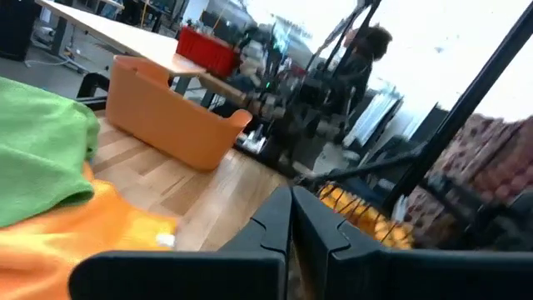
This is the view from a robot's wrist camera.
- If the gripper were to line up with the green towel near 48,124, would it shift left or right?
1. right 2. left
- 2
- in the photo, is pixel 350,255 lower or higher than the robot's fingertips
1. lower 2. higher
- 1
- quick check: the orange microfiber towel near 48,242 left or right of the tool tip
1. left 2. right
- 1
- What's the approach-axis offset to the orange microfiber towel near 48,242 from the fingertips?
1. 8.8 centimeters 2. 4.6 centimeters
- 1
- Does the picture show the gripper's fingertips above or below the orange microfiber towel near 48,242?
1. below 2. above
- 2
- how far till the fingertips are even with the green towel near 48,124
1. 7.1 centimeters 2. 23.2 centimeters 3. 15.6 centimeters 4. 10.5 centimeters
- 3
